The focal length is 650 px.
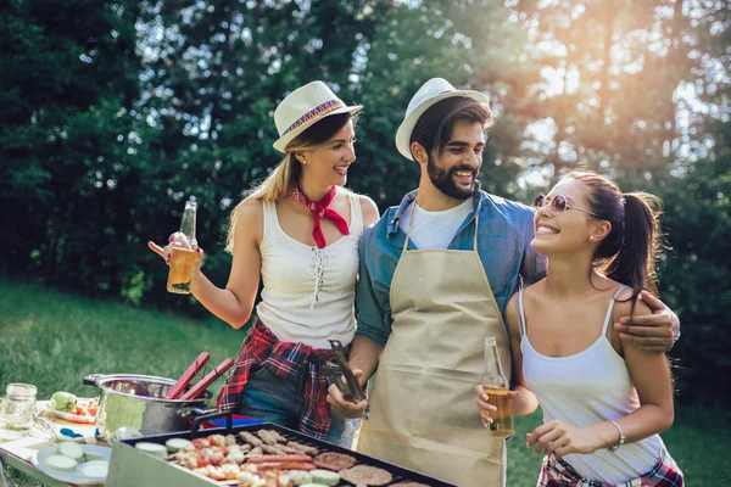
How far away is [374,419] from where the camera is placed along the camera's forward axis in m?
2.82

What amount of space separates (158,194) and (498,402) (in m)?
13.1

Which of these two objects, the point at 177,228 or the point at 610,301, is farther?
the point at 177,228

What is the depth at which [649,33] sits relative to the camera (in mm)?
15633

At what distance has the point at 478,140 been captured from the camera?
2771mm

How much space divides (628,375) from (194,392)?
61.4 inches

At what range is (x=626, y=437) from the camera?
6.89ft

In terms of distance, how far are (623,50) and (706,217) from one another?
6738 mm

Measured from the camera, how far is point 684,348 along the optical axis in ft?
34.3

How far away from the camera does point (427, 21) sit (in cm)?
1599

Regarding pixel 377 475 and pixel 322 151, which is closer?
pixel 377 475

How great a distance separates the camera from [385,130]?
13.0 metres

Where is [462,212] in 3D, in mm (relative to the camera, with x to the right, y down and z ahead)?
(426, -137, 2883)

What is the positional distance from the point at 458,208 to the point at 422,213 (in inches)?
6.9

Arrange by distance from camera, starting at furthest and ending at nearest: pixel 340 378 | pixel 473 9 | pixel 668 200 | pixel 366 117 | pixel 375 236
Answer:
1. pixel 473 9
2. pixel 366 117
3. pixel 668 200
4. pixel 375 236
5. pixel 340 378

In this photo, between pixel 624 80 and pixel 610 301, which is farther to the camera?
pixel 624 80

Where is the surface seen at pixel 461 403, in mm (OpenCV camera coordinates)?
(383, 641, 2619)

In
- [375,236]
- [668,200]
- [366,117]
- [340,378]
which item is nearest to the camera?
[340,378]

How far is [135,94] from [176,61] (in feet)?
5.69

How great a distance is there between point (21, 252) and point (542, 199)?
14497 mm

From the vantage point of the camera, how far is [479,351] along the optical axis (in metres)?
2.63

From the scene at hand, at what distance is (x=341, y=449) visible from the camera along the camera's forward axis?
224 centimetres

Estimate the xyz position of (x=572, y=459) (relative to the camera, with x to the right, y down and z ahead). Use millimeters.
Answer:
(736, 771, 2334)
